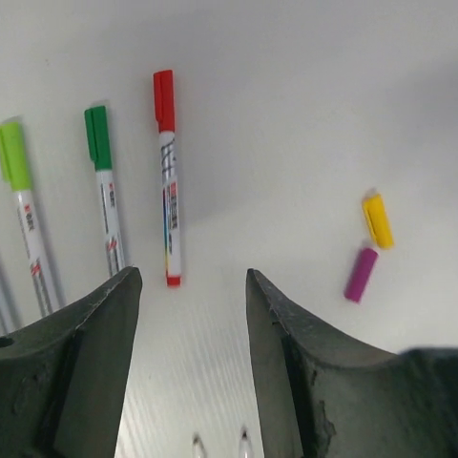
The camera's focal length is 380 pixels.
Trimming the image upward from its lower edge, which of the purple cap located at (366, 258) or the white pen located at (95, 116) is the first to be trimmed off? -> the purple cap
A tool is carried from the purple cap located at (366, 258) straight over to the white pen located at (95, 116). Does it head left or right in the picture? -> left
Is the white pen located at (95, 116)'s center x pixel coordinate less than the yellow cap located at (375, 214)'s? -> yes
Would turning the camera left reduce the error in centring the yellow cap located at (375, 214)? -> no
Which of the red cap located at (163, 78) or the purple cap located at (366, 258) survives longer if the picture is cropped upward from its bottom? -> the red cap
